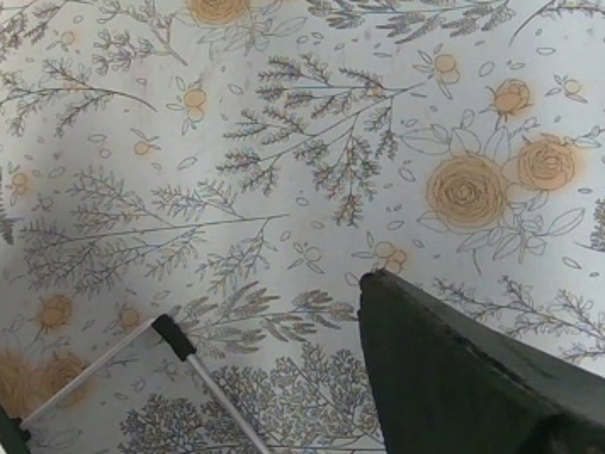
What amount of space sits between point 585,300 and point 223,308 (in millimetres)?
175

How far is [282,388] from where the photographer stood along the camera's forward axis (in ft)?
1.26

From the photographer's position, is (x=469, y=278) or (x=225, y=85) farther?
(x=225, y=85)

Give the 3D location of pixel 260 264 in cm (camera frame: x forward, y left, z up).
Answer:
(39.5, 2.4, -2.0)

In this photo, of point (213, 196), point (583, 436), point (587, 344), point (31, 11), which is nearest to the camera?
point (583, 436)

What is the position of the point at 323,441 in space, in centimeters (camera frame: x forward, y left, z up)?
(37.7, -0.9, -10.6)

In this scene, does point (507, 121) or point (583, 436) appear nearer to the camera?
point (583, 436)

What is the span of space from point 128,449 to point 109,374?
1.57 inches

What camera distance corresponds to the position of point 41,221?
1.344ft

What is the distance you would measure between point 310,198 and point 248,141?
4.6 centimetres

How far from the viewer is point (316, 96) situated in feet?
1.34

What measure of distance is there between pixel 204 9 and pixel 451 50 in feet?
0.46

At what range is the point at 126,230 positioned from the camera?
0.41m

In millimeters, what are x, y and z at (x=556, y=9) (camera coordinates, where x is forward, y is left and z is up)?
(407, -129, 114)

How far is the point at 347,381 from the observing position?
15.00 inches

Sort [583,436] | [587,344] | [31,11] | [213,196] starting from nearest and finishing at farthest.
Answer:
[583,436], [587,344], [213,196], [31,11]

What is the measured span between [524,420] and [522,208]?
0.32m

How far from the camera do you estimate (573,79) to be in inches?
15.72

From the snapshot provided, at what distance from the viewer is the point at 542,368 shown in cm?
10.1

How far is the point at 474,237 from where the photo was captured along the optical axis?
15.30 inches

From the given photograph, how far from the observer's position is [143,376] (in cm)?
38.9

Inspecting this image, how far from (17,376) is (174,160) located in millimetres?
149

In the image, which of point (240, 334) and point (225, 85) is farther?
point (225, 85)
